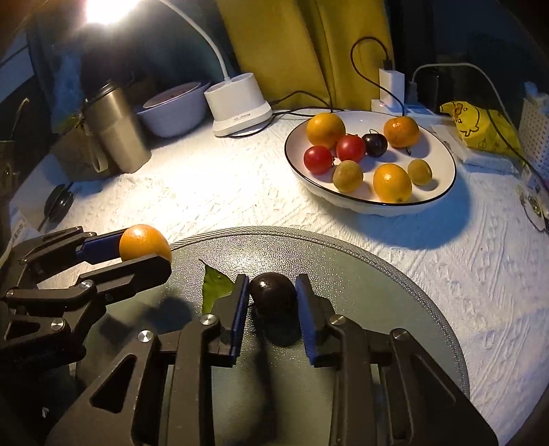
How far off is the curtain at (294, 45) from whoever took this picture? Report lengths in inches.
9.3 in
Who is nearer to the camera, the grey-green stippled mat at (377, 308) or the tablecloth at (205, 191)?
the grey-green stippled mat
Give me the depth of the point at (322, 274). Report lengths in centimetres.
13.5 cm
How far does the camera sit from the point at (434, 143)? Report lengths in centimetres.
17.3 cm
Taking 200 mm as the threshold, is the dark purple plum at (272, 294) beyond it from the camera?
nope
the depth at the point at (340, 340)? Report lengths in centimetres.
6.8 cm
